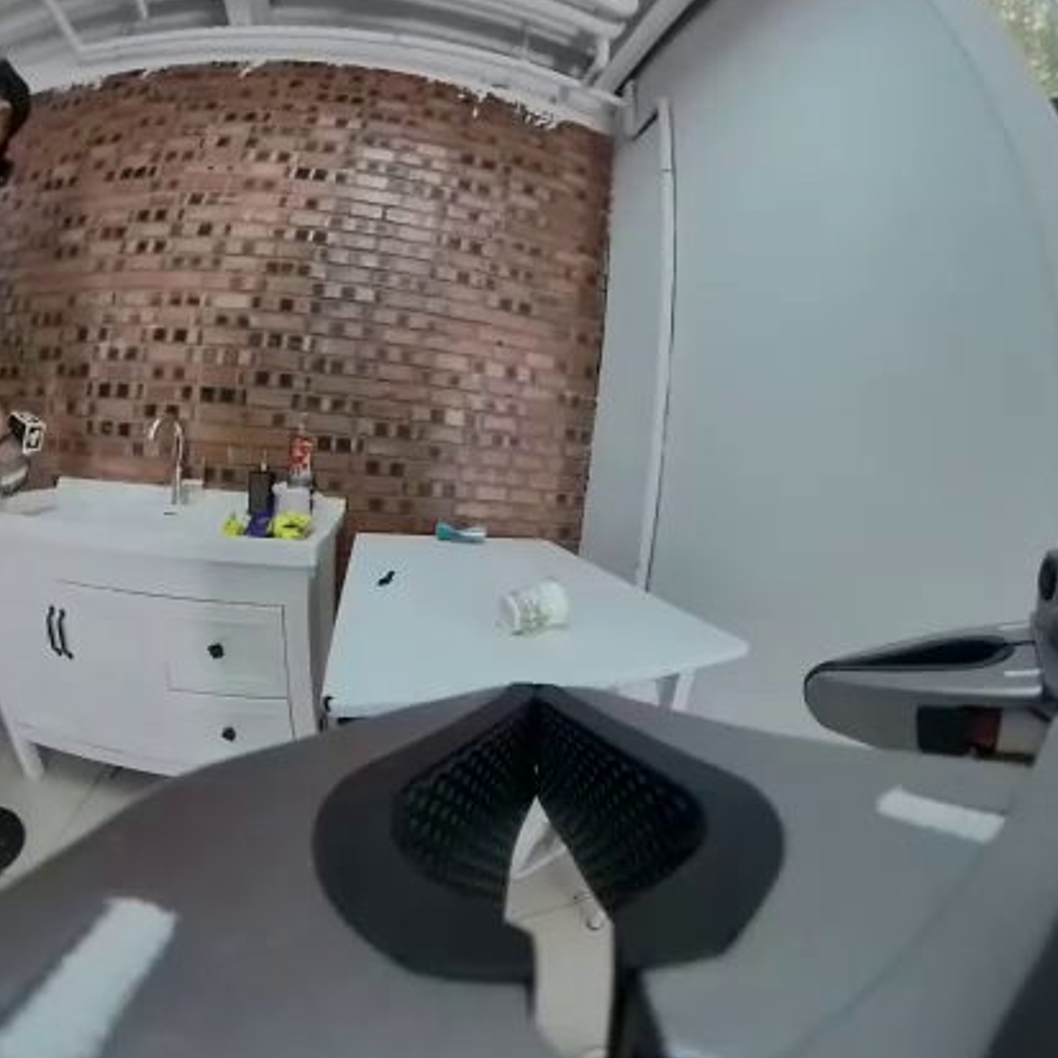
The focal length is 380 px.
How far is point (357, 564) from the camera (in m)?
0.75
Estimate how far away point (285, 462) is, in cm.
106.8
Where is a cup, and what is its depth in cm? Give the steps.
Pixel: (536, 608)
Opposite edges: (501, 620), (567, 598)
Span in the image = sqrt((567 - 501)^2 + (620 - 598)^2) = 70 px
Physical span ≈ 9.9 cm
Distance from the camera = focal length * physical span / span in the image = 380 * 9.9 / 70 = 53.7 cm
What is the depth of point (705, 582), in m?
0.87
